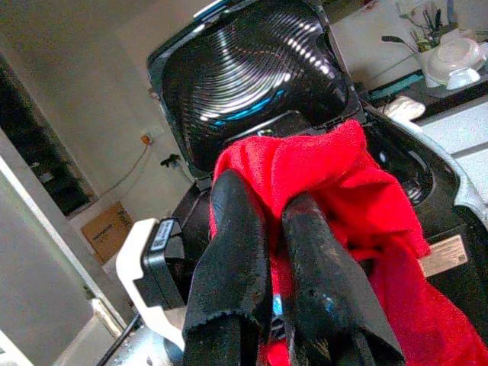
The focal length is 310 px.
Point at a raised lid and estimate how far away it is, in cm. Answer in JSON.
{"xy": [259, 68], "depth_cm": 74.3}
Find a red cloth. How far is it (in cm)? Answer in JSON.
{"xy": [344, 175], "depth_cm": 9.7}
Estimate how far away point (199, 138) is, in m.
0.833
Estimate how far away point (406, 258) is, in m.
0.112
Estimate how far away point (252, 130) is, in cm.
79.0
